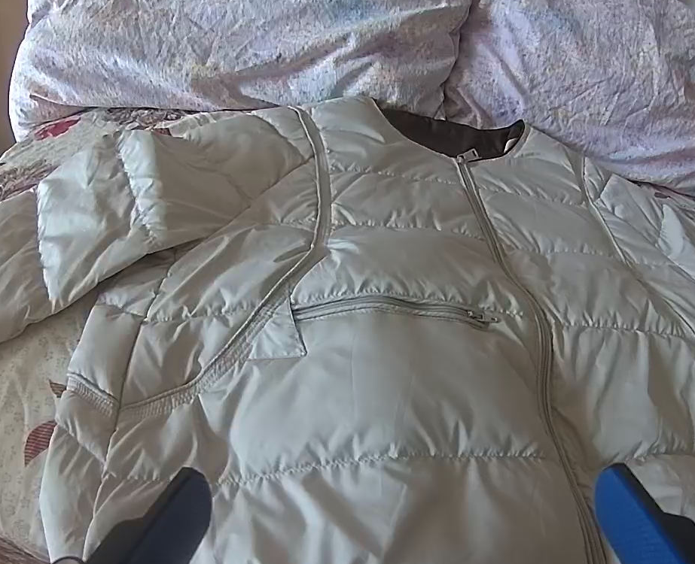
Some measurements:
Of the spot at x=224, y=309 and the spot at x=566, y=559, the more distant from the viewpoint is the spot at x=224, y=309.
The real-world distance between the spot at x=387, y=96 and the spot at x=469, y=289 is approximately 33.4 centimetres.
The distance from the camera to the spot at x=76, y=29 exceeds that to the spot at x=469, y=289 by 19.6 centimetres.
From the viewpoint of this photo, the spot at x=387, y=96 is 53.0 centimetres away.
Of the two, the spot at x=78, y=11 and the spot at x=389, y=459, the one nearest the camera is the spot at x=389, y=459.
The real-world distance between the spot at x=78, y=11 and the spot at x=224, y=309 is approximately 54.6 centimetres.
